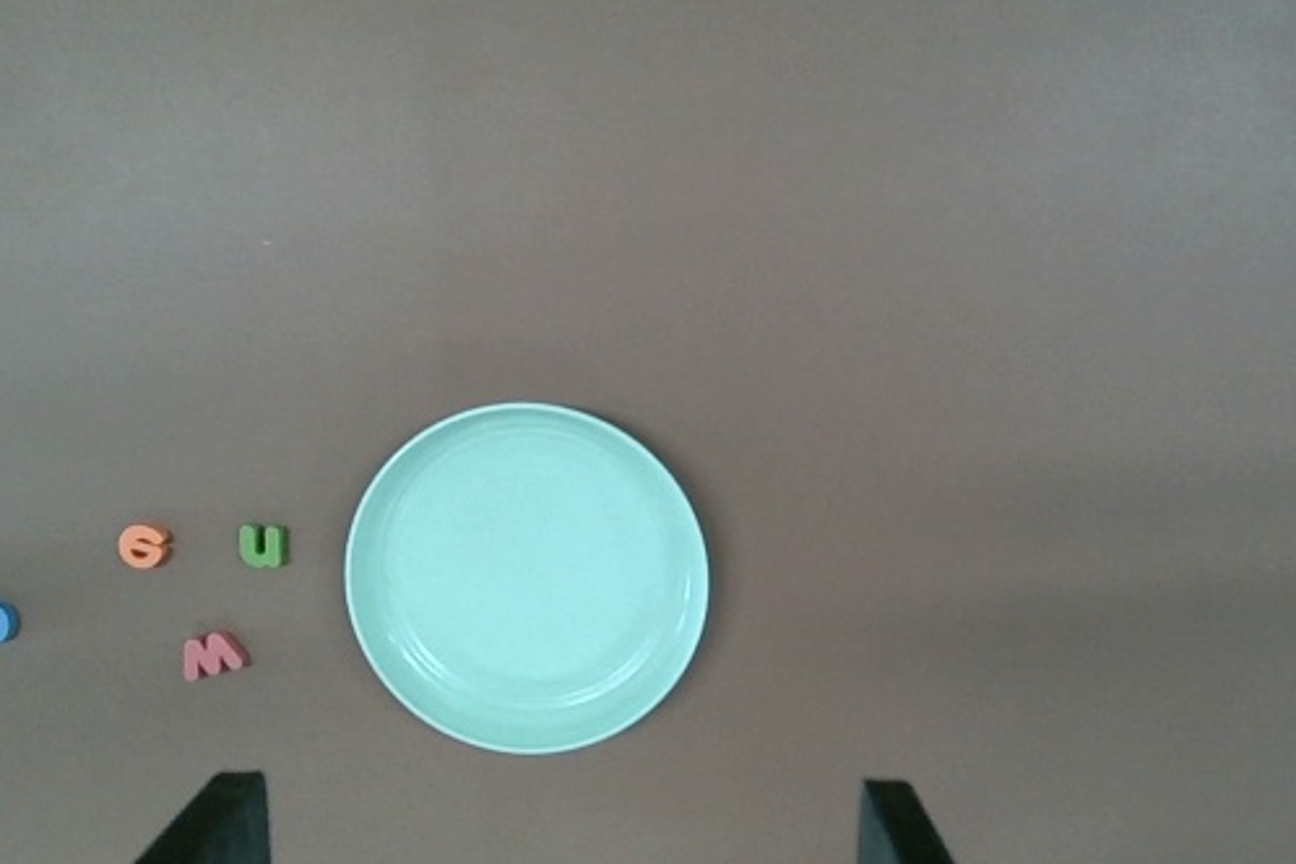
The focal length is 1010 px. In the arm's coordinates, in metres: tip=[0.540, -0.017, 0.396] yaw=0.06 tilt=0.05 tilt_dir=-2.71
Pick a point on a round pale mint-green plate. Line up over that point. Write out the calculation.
Round pale mint-green plate: at (524, 568)
Where the gripper would land: (643, 454)
Error right in the image ≈ -0.068 m
Error up in the image ≈ -0.068 m
Image right, in the arm's axes = (cos(yaw), sin(yaw)) = (cos(0.06), sin(0.06)) = (0.998, 0.060)
Image up, in the arm's axes = (-sin(yaw), cos(yaw)) = (-0.060, 0.998)
Move = error right × image right + error up × image up = -0.068 × (0.998, 0.060) + (-0.068) × (-0.060, 0.998) = (-0.064, -0.072) m
New position = tip + move = (0.540, -0.017) + (-0.064, -0.072) = (0.476, -0.089) m
Length of the move = √((-0.064)² + (-0.072)²) = 0.096 m
Already lined up (within 0.02 m)? 0.096 ≥ 0.02, so no
